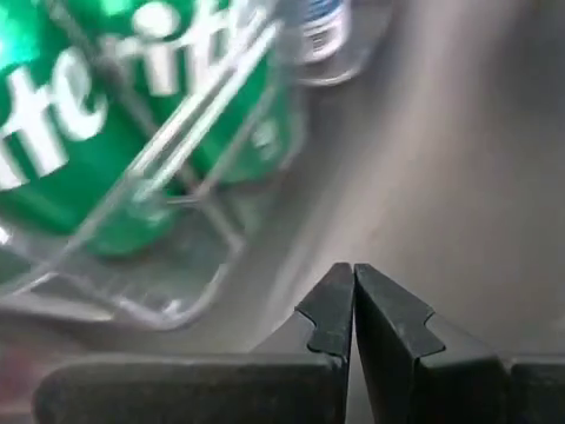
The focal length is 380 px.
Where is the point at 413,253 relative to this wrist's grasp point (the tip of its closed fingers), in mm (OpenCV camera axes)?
(47, 1, 83)

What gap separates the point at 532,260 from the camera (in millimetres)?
178

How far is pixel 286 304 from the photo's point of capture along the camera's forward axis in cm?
19.1

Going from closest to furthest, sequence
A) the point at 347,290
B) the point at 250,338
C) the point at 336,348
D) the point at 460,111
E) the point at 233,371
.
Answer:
the point at 233,371, the point at 336,348, the point at 347,290, the point at 250,338, the point at 460,111

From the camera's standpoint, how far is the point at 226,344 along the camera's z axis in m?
0.19

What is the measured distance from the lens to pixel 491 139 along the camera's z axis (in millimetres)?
212

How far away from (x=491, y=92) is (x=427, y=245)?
0.11m

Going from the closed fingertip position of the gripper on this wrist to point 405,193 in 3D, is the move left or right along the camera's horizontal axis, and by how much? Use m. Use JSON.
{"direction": "right", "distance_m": 0.048}

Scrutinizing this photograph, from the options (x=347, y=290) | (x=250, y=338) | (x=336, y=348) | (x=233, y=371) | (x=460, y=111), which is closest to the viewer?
(x=233, y=371)

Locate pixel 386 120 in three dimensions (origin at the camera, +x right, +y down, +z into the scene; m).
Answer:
(0.064, -0.056, 0.230)

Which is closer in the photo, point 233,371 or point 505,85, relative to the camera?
point 233,371

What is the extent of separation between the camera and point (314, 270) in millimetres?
196

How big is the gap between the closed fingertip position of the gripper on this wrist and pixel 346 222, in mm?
99

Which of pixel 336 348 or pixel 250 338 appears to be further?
pixel 250 338

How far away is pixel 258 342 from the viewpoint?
185 mm

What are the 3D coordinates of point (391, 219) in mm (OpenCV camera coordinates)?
(59, 4, 201)

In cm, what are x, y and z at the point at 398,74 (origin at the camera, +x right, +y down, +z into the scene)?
(7.6, -9.0, 24.5)

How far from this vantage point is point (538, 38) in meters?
0.24

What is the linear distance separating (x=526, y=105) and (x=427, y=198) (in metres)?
0.09

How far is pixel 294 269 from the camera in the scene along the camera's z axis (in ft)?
0.65

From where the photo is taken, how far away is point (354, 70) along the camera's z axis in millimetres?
252

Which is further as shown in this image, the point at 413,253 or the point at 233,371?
the point at 413,253

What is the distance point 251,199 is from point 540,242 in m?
0.15

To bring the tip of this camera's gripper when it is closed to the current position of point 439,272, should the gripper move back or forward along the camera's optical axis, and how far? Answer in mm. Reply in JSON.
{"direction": "forward", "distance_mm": 76}

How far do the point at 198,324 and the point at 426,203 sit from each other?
136 mm

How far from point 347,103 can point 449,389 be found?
0.711 ft

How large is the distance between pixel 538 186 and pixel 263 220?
0.499 feet
